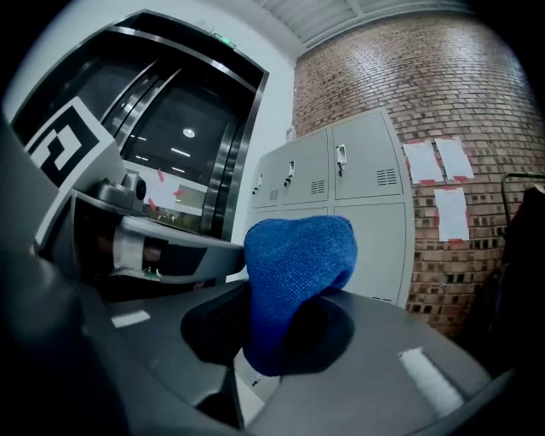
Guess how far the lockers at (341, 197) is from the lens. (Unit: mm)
489 mm
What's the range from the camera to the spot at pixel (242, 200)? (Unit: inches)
36.5 in
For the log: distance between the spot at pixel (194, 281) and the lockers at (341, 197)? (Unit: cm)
54.8 cm
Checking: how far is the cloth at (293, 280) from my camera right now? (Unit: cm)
6.6 cm
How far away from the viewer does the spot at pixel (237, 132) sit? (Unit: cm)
106.3 cm
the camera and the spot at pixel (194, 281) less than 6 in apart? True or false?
true
